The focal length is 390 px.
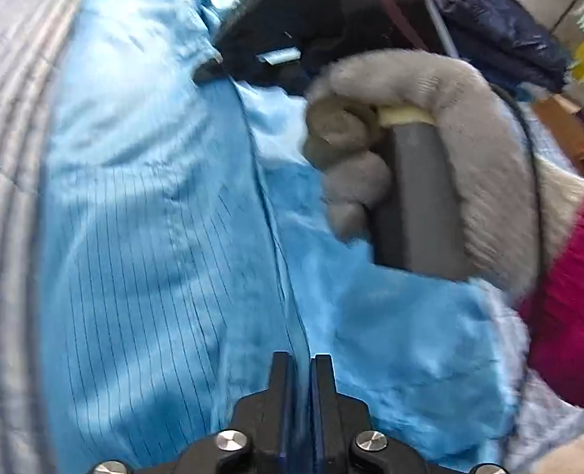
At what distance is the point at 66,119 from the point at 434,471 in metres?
0.286

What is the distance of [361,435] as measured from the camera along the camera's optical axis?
0.268ft

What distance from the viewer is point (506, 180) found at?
13.0 centimetres

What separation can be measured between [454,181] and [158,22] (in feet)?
1.096

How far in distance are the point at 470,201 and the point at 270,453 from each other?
0.115m

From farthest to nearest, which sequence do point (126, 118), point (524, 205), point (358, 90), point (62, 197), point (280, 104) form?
point (280, 104) → point (126, 118) → point (62, 197) → point (358, 90) → point (524, 205)

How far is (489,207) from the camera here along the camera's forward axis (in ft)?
0.440

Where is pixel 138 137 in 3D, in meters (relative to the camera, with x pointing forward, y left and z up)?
(0.236, 0.101, 0.067)

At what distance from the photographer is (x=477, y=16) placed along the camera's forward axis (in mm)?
374

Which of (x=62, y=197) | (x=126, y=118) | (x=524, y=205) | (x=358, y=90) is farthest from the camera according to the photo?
(x=126, y=118)

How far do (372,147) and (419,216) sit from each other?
1.47 inches

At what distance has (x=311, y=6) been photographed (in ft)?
0.509

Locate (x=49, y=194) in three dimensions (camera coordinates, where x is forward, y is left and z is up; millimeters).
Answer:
(202, 148, 29)

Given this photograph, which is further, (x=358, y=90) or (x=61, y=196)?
(x=61, y=196)

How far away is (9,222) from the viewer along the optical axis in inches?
7.43

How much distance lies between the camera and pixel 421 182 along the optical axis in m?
0.143

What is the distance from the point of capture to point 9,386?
14.7cm

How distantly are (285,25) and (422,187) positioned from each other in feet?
0.350

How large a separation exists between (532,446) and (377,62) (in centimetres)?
29.1

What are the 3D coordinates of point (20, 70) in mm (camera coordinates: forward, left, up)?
(255, 238, 153)

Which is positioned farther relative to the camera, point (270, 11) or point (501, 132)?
point (270, 11)

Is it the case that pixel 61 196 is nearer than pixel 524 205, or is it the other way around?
pixel 524 205

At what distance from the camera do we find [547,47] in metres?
0.418
